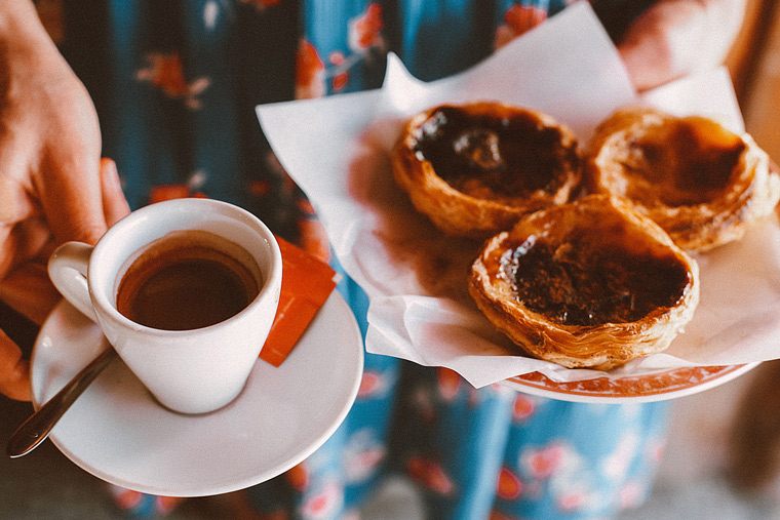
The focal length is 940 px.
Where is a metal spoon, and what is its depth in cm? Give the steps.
Location: (55, 407)
Edge pixels: (8, 455), (113, 348)
Apparent span = sqrt((113 - 8)**2 + (455 - 348)**2) = 150 px
Actual span ~ 4.9 cm
Depth = focal length * actual span / apparent span = 940 * 4.9 / 150 = 30.7 cm
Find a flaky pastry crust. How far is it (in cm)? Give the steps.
Location: (586, 283)
Edge pixels: (469, 277), (697, 291)
Apparent span = sqrt((697 - 469)**2 + (291 - 277)**2) = 228 px
Actual span ~ 9.1 cm
Depth = focal length * actual span / apparent span = 940 * 9.1 / 228 = 37.5 cm
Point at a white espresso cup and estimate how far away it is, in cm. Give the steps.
Location: (180, 292)
Edge pixels: (65, 243), (260, 350)
Apparent span = sqrt((260 - 65)**2 + (350 - 243)**2) = 222 px
Actual span ~ 7.4 cm
Depth = focal length * actual span / apparent span = 940 * 7.4 / 222 = 31.3 cm
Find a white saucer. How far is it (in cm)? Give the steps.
Location: (198, 440)
Edge pixels: (35, 406), (352, 400)
Apparent span = sqrt((352 - 35)**2 + (406 - 400)**2) = 317 px
Actual span ~ 10.8 cm
Depth = focal length * actual span / apparent span = 940 * 10.8 / 317 = 32.0 cm
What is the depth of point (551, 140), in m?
0.441
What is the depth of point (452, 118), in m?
0.447
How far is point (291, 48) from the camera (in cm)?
41.7
